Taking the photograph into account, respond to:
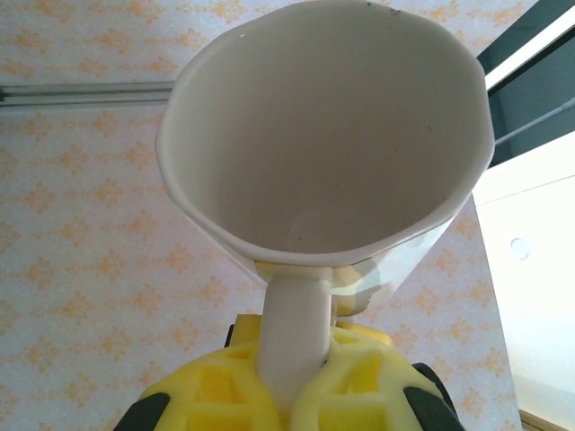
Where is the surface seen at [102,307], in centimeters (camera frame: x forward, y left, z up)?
(64.6, 33.2, -16.8)

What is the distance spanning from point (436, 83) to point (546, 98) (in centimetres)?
293.7

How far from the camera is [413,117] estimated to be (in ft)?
0.377

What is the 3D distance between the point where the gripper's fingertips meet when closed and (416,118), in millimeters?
81

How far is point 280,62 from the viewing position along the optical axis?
0.382 ft

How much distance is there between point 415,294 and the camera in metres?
0.739

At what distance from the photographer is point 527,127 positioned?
2485 millimetres

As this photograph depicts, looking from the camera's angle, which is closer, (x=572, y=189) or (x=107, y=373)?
(x=107, y=373)

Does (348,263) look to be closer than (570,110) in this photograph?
Yes

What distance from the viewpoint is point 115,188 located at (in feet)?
2.254

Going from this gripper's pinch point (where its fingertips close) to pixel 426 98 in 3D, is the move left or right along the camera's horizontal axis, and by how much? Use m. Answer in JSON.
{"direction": "right", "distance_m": 0.043}

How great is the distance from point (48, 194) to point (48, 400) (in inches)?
14.47

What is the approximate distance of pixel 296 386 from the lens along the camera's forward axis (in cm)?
7.1

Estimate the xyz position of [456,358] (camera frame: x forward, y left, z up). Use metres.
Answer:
(0.726, -0.360, -0.295)

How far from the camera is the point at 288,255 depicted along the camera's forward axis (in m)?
0.073

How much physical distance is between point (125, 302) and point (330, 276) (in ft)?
2.192

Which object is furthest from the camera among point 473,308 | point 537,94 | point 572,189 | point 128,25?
point 537,94

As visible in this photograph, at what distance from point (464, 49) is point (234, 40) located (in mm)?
64

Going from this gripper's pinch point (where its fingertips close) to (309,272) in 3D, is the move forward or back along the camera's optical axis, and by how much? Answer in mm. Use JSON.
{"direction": "back", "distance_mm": 17}

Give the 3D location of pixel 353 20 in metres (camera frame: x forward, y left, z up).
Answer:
(0.107, -0.021, 0.060)

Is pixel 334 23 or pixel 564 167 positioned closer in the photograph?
pixel 334 23

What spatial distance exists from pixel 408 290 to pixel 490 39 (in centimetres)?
53.4

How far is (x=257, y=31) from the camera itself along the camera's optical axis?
10.7cm

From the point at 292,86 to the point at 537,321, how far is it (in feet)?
7.902

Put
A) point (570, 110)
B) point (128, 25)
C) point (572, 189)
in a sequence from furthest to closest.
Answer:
point (570, 110) > point (572, 189) > point (128, 25)

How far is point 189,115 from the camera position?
102 mm

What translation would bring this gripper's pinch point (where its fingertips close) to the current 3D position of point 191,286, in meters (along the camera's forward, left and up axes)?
(0.583, 0.176, -0.101)
